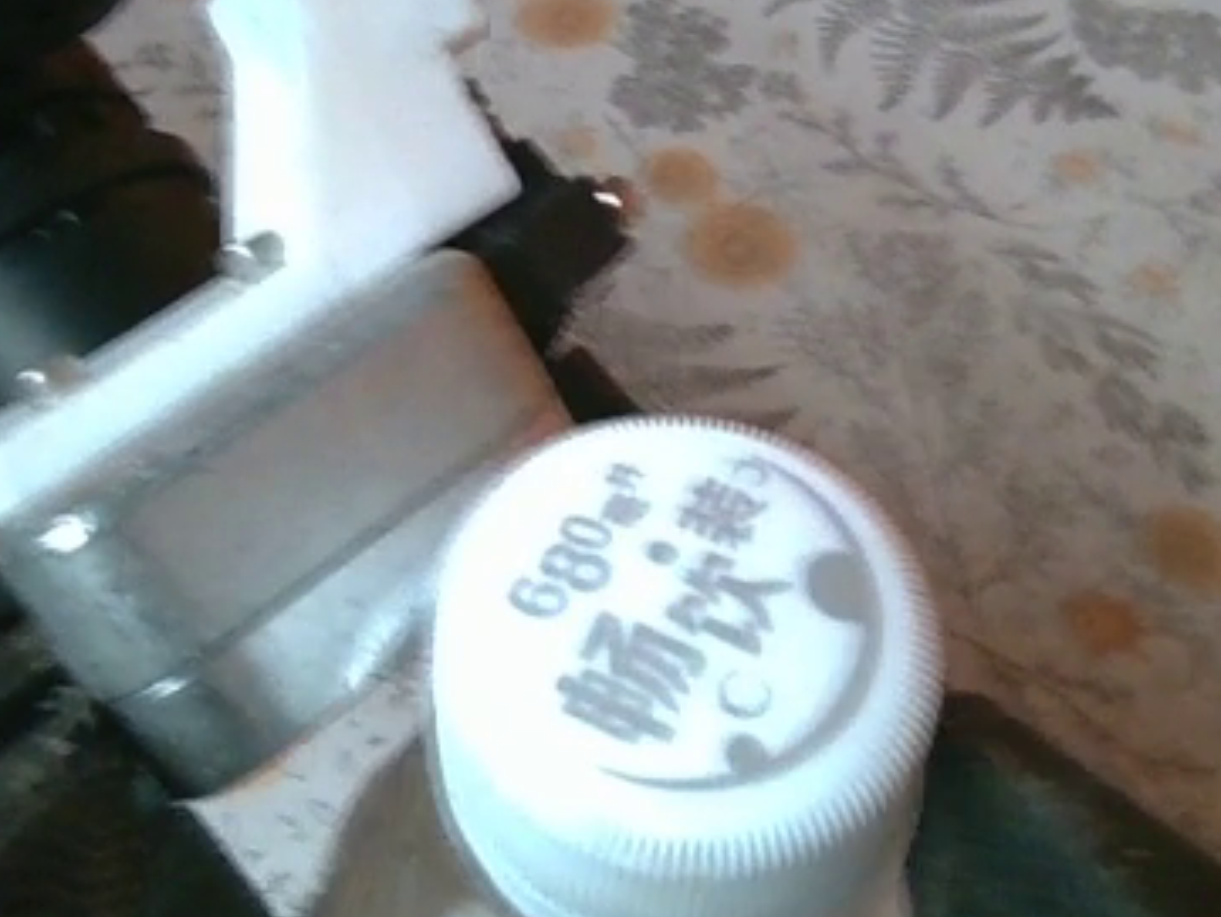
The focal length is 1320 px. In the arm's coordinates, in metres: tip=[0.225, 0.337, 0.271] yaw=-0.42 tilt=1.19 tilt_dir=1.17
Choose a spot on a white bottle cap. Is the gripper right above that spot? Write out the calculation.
White bottle cap: pixel (688, 685)
Spot straight below the gripper: (523, 765)
Offset right in the picture ~ 0.010 m
Offset up in the picture ~ -0.005 m, ignoring height (the point only appears above the landing spot because of the viewpoint)
Picture right, in the arm's axes = (cos(yaw), sin(yaw)) = (cos(-0.42), sin(-0.42)) = (0.913, -0.408)
Picture up, in the arm's axes = (-sin(yaw), cos(yaw)) = (0.408, 0.913)
Move = offset right * picture right + offset up * picture up = 0.010 * (0.913, -0.408) + (-0.005) * (0.408, 0.913) = (0.007, -0.009) m
Goal = tip + move = (0.225, 0.337) + (0.007, -0.009) = (0.232, 0.328) m
Distance to move = sqrt(0.007**2 + (-0.009)**2) = 0.011 m
Lined up (within 0.02 m)? 0.011 < 0.02, so yes
